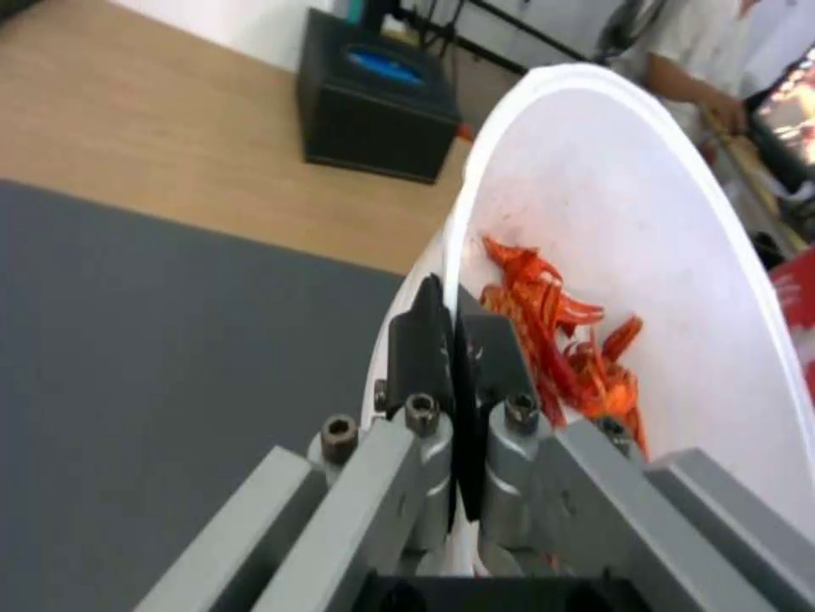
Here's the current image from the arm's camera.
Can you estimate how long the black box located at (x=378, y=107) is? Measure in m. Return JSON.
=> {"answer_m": 0.214}
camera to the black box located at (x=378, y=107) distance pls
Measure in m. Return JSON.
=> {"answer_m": 0.507}
